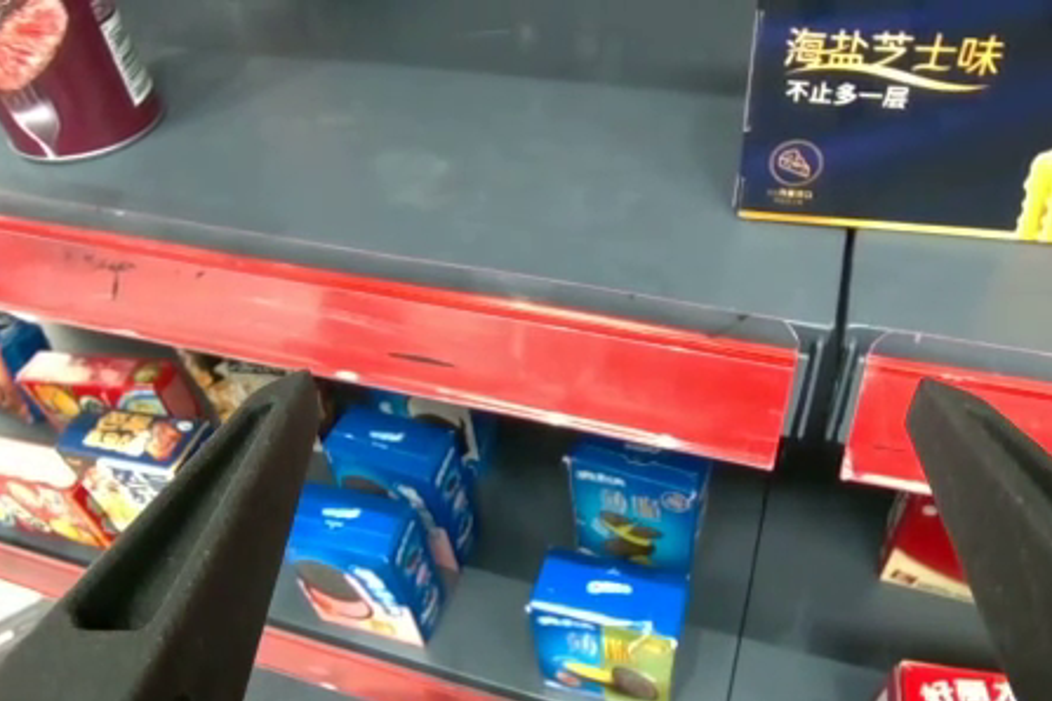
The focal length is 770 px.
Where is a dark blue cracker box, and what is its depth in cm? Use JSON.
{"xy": [606, 610], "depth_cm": 47.0}
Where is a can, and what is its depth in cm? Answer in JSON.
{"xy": [45, 55], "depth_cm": 30.4}
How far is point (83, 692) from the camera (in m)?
0.068
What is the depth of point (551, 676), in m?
0.555
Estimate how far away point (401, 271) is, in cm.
27.0
